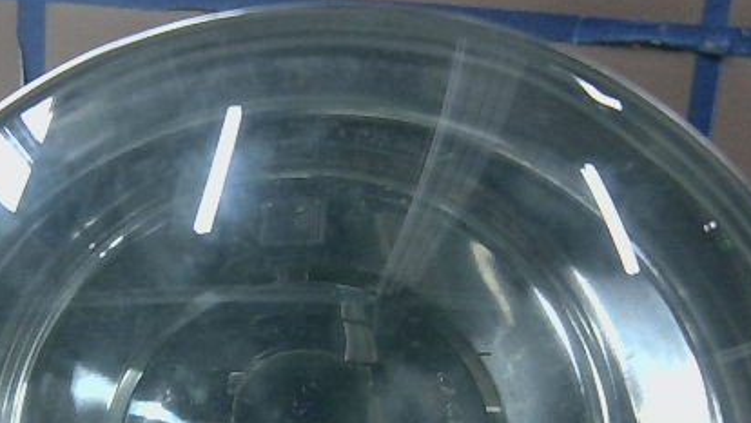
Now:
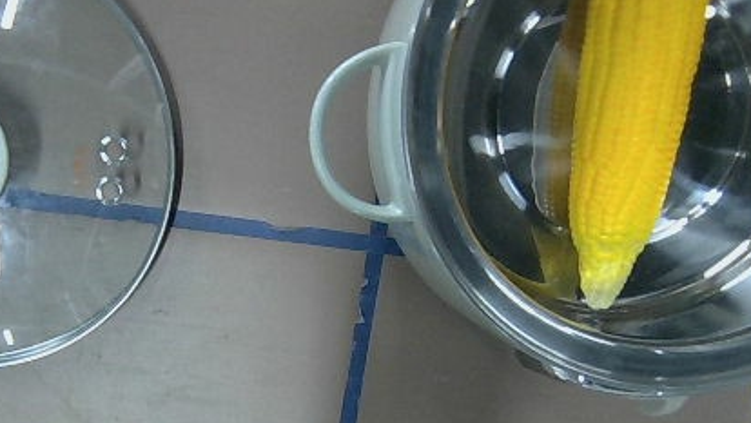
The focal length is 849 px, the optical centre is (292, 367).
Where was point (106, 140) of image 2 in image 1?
out of view
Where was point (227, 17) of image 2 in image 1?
out of view
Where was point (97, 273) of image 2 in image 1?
out of view
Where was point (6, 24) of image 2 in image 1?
out of view
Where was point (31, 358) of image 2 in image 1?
out of view
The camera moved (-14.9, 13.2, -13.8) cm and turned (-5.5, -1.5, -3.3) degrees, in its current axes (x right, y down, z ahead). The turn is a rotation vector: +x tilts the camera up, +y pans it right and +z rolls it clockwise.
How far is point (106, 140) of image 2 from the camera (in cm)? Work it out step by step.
In image 1: out of view, so can't triangulate
Depth by eye ≈ 46.7 cm
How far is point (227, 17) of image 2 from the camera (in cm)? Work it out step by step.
In image 1: out of view, so can't triangulate
Depth by eye ≈ 45.0 cm
